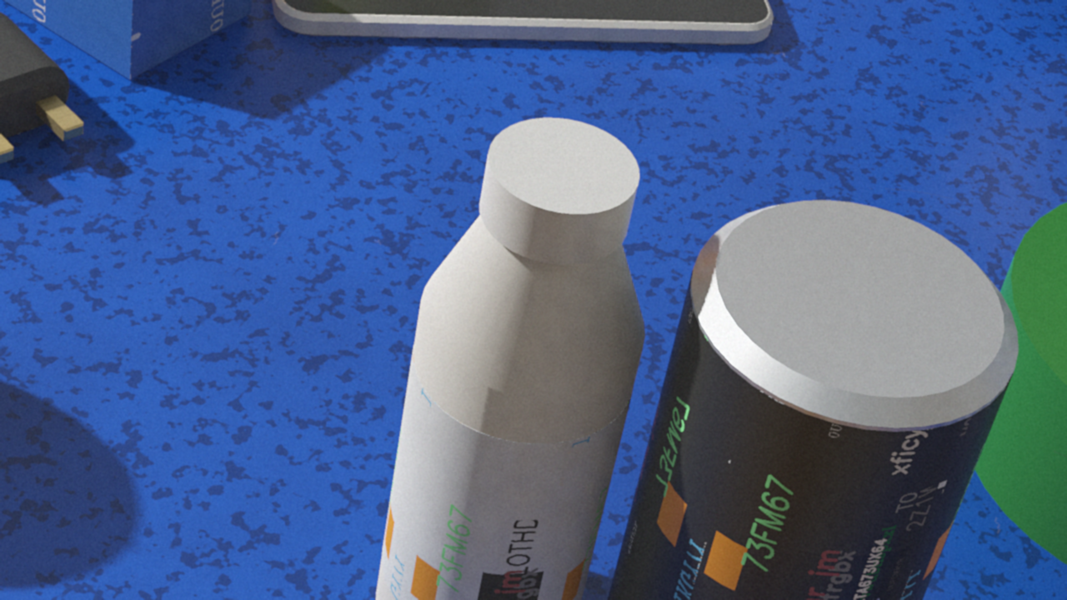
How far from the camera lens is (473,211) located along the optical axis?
0.635m

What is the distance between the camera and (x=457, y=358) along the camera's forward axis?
1.474ft

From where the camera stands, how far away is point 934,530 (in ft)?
1.476

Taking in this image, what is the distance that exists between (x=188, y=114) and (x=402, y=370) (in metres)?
0.119

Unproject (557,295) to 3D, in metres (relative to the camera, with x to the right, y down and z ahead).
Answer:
(0.005, -0.001, 0.440)

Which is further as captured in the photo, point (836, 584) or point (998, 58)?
point (998, 58)

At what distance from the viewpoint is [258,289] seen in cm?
59.7

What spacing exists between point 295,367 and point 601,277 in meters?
0.155

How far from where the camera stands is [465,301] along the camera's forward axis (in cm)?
44.7

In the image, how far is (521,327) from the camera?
1.450ft

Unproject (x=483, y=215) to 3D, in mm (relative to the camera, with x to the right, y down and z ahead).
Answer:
(-10, -17, 441)

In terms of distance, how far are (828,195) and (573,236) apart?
249mm

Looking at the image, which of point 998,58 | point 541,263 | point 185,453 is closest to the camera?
point 541,263

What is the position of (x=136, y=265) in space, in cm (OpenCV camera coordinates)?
(-10.6, -0.9, 59.7)

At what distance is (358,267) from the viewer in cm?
61.0

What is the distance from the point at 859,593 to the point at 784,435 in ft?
0.153

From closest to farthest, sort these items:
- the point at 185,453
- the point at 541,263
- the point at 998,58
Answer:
the point at 541,263, the point at 185,453, the point at 998,58

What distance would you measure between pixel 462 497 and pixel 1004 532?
0.170 metres

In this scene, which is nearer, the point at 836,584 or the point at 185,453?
the point at 836,584

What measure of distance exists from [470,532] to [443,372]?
0.041m

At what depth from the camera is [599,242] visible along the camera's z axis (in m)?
0.434

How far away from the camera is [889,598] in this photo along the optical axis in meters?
0.457

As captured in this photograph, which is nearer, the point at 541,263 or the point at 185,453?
the point at 541,263
